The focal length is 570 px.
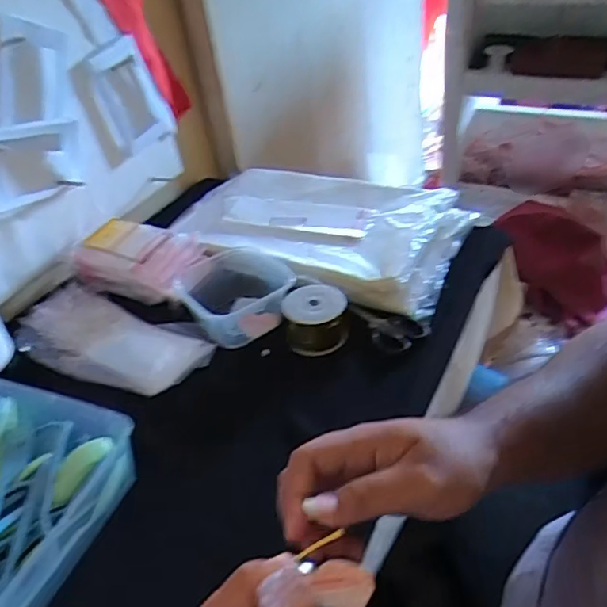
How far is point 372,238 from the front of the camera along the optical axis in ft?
2.48

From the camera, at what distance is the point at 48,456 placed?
1.718ft

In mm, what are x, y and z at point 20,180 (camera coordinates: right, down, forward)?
(-349, -152, 705)

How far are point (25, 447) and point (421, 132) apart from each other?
2352 millimetres

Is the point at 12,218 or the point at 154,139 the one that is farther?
the point at 154,139

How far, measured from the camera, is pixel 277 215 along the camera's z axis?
82.3 centimetres

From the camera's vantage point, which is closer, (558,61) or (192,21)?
(192,21)

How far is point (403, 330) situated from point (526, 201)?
1.04m

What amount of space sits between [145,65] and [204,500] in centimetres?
63.7

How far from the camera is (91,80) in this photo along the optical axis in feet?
2.41

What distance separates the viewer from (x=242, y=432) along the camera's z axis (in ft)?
1.96

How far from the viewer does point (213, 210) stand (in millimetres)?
845

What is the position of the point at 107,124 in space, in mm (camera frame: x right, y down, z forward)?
(-273, -249, 797)

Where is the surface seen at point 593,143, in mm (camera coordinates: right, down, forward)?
(744, -409, 1462)

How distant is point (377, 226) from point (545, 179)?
3.103 feet

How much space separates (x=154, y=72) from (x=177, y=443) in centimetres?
58.6

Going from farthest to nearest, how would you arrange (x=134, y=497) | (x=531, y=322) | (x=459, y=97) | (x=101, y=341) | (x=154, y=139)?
(x=459, y=97) → (x=531, y=322) → (x=154, y=139) → (x=101, y=341) → (x=134, y=497)

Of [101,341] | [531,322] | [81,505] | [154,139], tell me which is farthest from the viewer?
[531,322]

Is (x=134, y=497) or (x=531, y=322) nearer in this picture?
(x=134, y=497)

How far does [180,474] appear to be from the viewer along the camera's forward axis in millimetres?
563

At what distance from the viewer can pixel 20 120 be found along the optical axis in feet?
2.24

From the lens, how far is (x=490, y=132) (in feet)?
5.22

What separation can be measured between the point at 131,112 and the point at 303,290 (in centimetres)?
40.5
